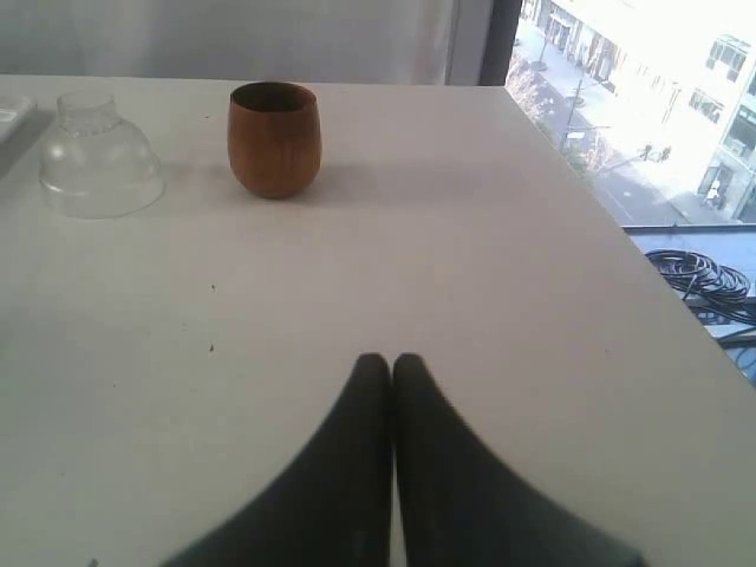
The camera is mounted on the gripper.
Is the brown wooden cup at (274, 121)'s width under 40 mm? No
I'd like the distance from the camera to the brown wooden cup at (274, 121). I'd say 0.44 m.
